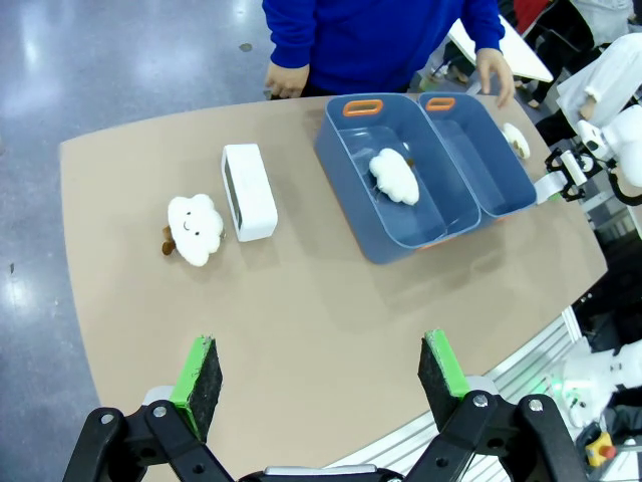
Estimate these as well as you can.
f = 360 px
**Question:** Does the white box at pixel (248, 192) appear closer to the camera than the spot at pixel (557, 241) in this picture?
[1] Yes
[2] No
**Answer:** 1

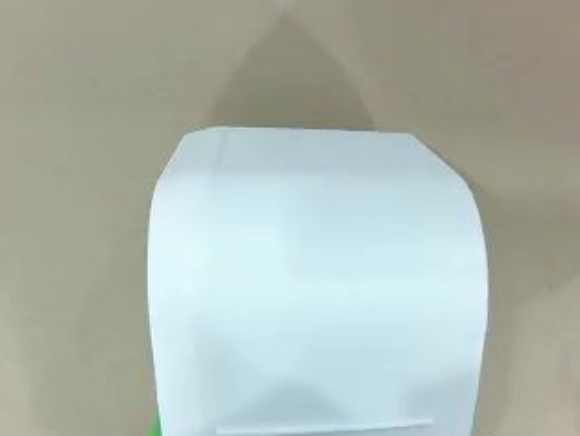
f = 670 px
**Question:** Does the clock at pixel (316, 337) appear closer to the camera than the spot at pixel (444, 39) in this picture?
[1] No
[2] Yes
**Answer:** 2

